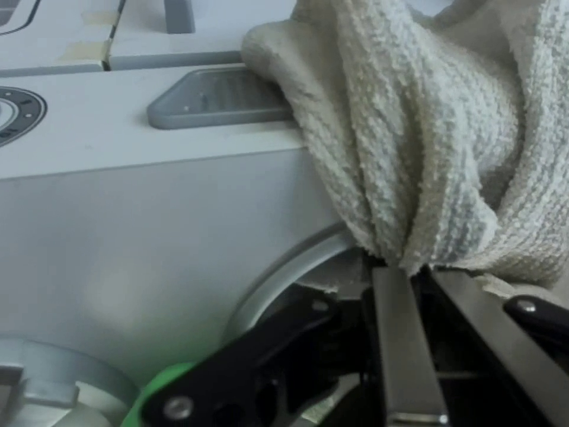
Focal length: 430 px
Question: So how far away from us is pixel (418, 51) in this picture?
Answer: 12.9 centimetres

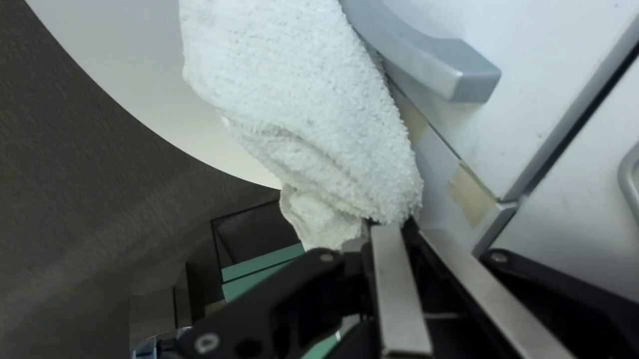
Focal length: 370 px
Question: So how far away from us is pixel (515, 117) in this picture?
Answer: 12.3 centimetres

